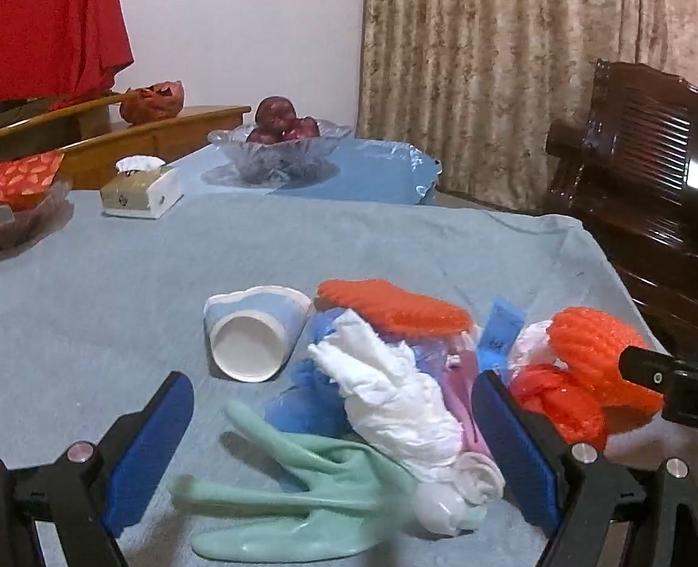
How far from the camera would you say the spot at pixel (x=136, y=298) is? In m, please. It's 0.327 meters away.
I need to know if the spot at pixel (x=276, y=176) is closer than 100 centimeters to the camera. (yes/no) Yes
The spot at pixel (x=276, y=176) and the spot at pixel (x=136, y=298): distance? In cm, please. Just about 37.3 centimeters.
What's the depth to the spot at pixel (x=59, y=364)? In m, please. 0.239 meters from the camera.
